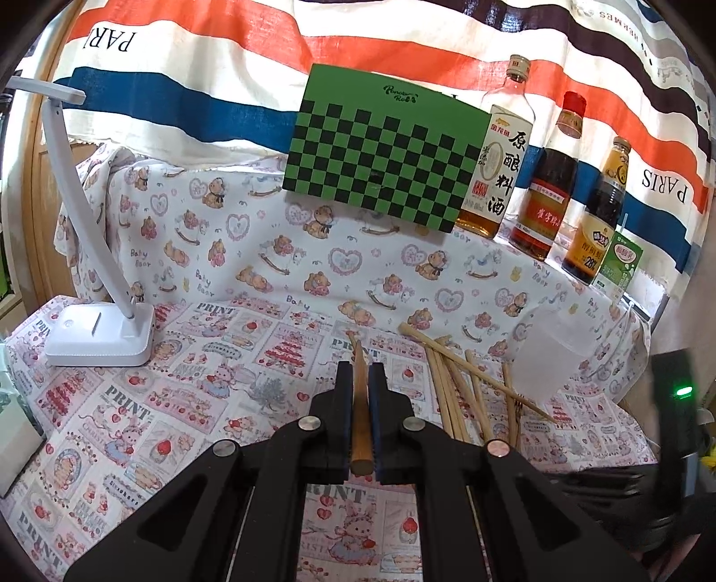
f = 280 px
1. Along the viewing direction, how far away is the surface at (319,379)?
24.4 cm.
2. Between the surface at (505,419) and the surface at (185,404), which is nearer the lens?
The surface at (185,404).
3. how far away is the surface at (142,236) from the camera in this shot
29.2 cm.
